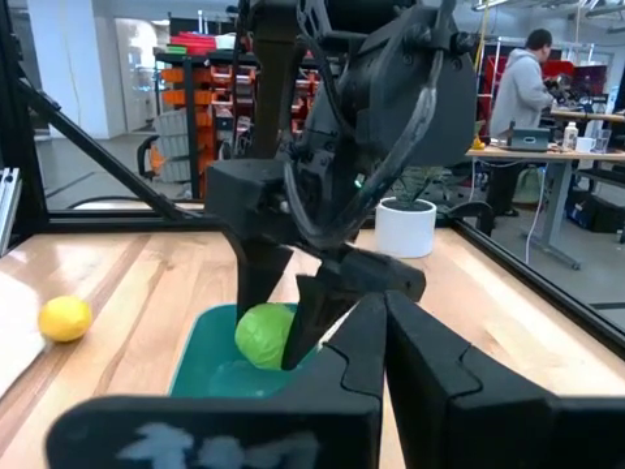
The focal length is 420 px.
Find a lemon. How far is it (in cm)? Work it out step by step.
Location: (65, 318)
Opposite edges: (65, 296), (65, 341)
Size in the image = 341 − 296 = 45 px
Physical size ≈ 4.3 cm
Distance from the camera = focal length × physical size / size in the image = 420 × 4.3 / 45 = 40.1 cm
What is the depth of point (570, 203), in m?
3.672
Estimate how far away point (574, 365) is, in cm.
40.5
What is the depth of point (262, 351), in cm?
29.5
